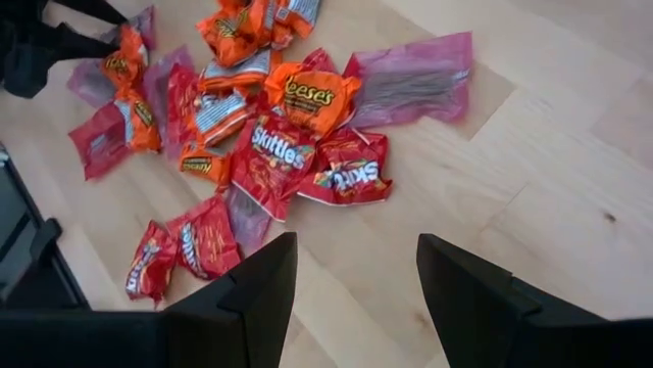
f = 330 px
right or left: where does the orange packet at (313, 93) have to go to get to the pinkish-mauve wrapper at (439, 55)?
right
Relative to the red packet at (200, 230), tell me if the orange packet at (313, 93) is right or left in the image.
right
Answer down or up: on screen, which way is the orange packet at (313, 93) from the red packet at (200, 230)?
up
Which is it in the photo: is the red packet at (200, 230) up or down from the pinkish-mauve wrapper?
down
